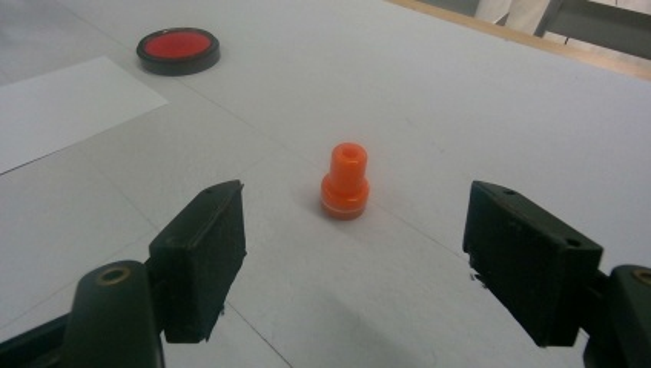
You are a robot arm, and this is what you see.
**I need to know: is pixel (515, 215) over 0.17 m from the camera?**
Nope

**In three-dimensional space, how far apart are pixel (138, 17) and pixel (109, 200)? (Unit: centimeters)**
My estimate is 27 cm.

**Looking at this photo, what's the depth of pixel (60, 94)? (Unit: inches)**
Roughly 10 in from the viewpoint.

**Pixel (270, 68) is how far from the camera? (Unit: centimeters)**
That's 29 cm.

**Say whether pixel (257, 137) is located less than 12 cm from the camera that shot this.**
Nope

